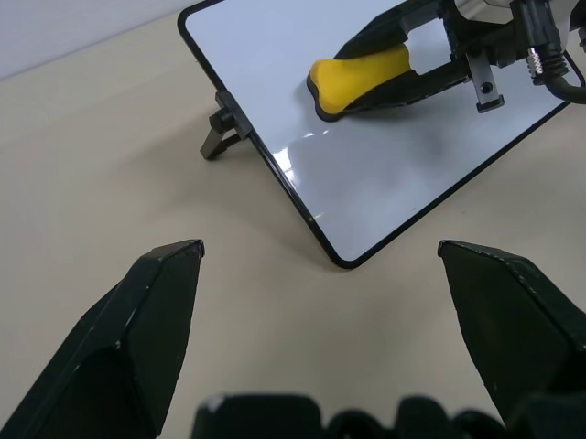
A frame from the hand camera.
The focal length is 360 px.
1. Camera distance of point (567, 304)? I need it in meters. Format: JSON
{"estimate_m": 0.065}
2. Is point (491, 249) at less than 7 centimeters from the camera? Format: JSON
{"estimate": false}
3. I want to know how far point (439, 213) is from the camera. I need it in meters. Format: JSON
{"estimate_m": 0.249}
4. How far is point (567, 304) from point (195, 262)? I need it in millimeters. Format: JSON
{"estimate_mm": 83}
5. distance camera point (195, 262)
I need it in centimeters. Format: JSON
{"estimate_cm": 9.7}
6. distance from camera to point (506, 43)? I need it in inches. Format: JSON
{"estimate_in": 6.9}
